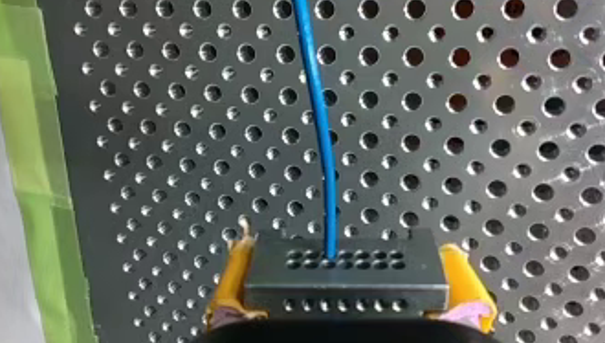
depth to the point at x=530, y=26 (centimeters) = 22.4
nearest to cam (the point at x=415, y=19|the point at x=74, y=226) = point at x=415, y=19
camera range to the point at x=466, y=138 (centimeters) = 24.9
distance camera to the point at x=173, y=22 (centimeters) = 27.5
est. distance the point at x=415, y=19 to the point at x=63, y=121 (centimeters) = 20.2
